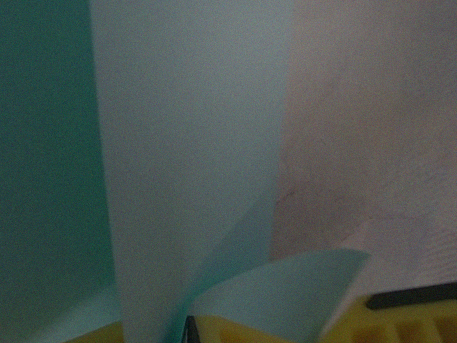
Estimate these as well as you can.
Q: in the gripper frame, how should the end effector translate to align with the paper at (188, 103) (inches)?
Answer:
right by 0.1; up by 1.6
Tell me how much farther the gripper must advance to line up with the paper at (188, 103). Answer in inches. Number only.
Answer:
1.2
